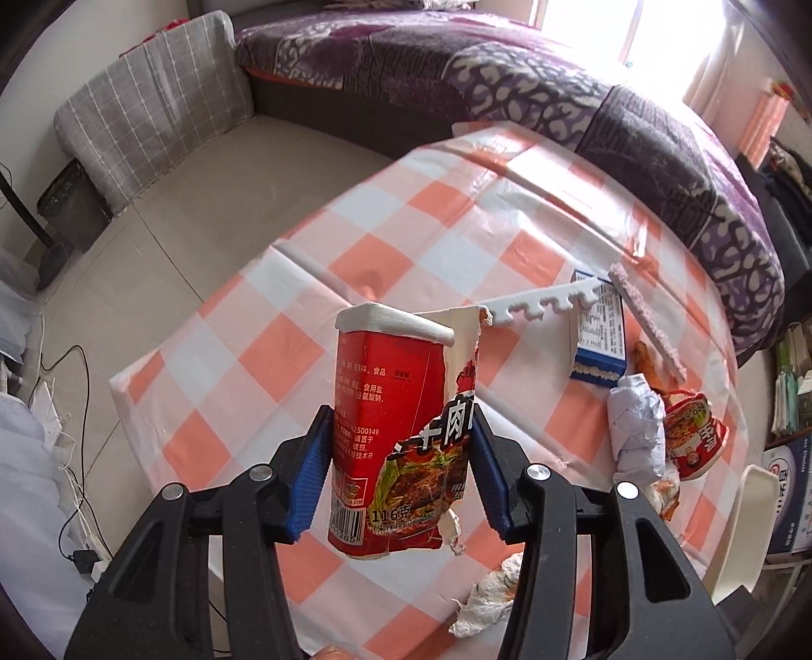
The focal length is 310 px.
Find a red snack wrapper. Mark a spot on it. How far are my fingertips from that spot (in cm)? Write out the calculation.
Where the fingertips would meet: at (399, 418), depth ≈ 13.1 cm
Red snack wrapper: at (404, 369), depth ≈ 9.5 cm
Ahead = object depth - fingertip depth = 9.5 - 13.1 = -3.6 cm
Right of the fingertips ≈ 0.2 cm
Down from the fingertips ≈ -2.5 cm
Distance = sqrt(ahead^2 + right^2 + down^2) = sqrt((-3.6)^2 + 0.2^2 + (-2.5)^2) = 4.4 cm
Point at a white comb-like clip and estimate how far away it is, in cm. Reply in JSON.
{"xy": [531, 301], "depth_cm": 23.6}
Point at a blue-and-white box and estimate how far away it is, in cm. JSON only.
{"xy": [596, 328], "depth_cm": 23.5}
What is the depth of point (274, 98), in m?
0.78
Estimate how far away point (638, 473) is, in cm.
17.1
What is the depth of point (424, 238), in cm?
28.7
